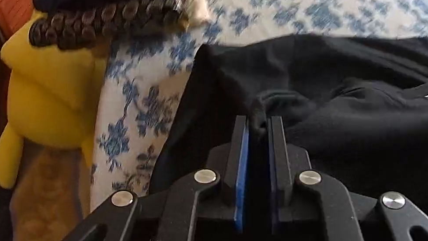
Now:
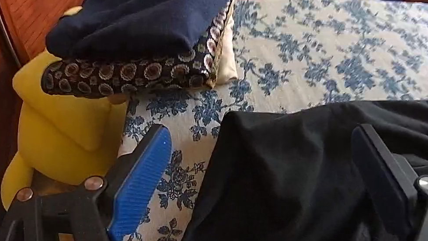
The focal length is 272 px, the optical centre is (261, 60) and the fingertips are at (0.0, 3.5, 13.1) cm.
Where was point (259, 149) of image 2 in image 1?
[228, 71]
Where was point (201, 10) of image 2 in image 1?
out of view
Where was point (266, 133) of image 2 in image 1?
[234, 60]
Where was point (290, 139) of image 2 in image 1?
[257, 64]
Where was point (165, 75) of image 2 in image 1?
[141, 13]
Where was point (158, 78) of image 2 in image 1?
[135, 16]
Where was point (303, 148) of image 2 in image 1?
[270, 69]
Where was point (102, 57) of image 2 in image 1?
[85, 4]
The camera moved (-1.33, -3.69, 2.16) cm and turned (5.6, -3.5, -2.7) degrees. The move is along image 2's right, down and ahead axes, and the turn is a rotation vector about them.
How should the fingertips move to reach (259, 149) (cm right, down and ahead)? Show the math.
In image 1: (228, 71)
Lens distortion: small
Corrected for the turn = (228, 71) rotated by (-5.6, 3.5, 2.7) degrees = (243, 96)
Shift in y = 96 - 149 = -53 px
Pixels from centre = 96 - 60 = 36 px
Depth = (focal length × move down - pixels from centre × move ahead) / shift = (272 × (-3.69) - 36 × 2.16) / (-53) = (-1003.68 - 77.76) / (-53) = -1081.44 / (-53) = 20.4 cm
Right of the camera ≈ -0.2 cm
Down from the camera ≈ 6.9 cm
Offset = (right, down, depth) - fingertips = (-0.2, 6.9, 20.4) - (0.0, 3.5, 13.1) = (-0.2, 3.4, 7.3) cm
Between the fingers? no
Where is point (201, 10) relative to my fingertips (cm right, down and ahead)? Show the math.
In image 1: out of view, so can't triangulate
Depth by eye ≈ 24.3 cm
Right of the camera ≈ -5.6 cm
Down from the camera ≈ -4.6 cm
Offset = (right, down, depth) - fingertips = (-5.6, -4.6, 24.3) - (0.0, 3.5, 13.1) = (-5.6, -8.1, 11.2) cm
Between the fingers? no
